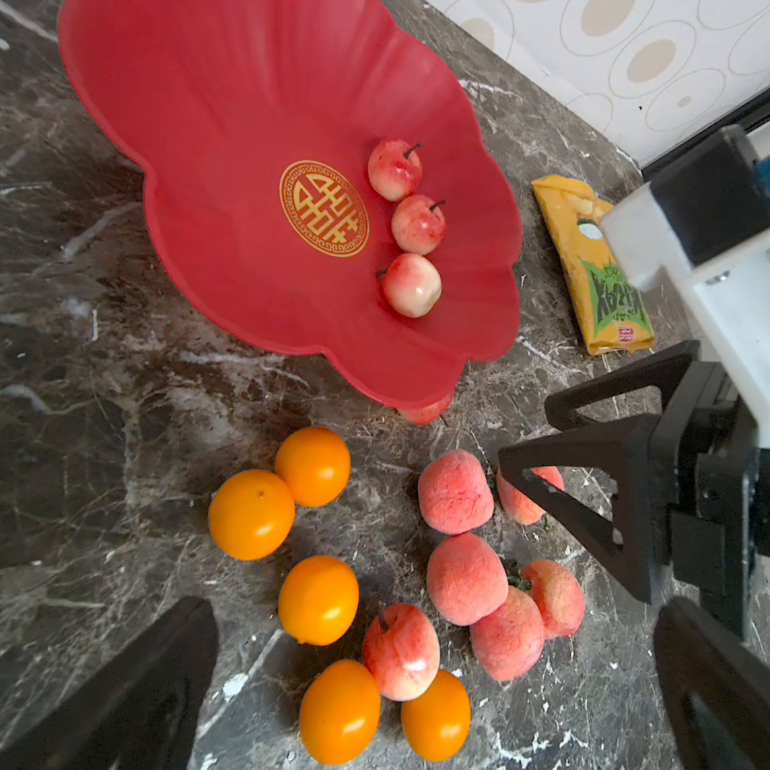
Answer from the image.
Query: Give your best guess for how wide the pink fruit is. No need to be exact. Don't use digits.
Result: thirty-nine millimetres
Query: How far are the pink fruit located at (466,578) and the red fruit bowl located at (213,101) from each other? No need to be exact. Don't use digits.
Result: two hundred sixty-six millimetres
